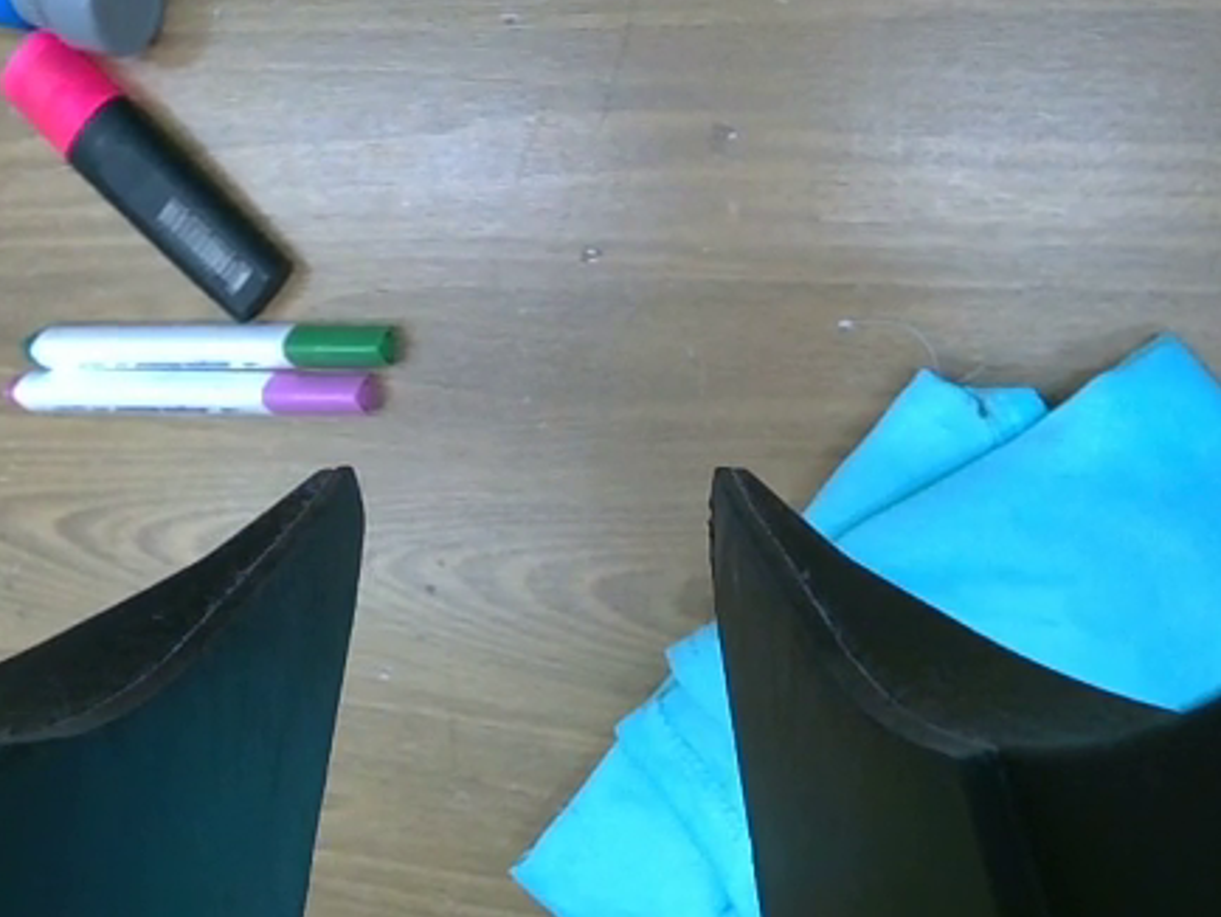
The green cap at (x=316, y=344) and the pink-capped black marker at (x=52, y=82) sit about 11.2 cm from each other.
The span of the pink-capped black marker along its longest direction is 10.7 cm.
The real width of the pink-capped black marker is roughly 2.5 cm.
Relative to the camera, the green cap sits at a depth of 31.5 cm.
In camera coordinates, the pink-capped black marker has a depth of 32.3 cm.
